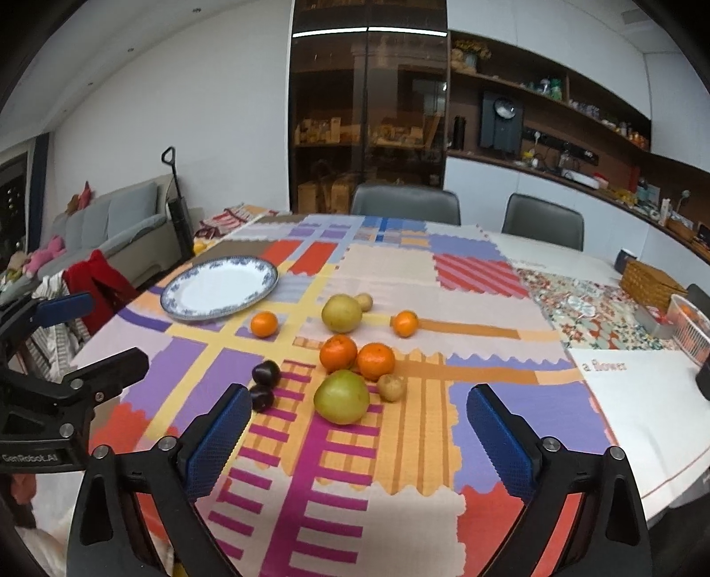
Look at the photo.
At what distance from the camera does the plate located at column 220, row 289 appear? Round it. 43 centimeters.
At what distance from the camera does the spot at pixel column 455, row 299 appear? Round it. 43 centimeters.
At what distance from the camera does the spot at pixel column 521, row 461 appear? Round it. 6 centimeters.
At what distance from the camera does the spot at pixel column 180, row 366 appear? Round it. 28 centimeters.
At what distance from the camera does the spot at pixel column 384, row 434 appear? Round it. 23 centimeters.
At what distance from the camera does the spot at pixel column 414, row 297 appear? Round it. 43 centimeters.
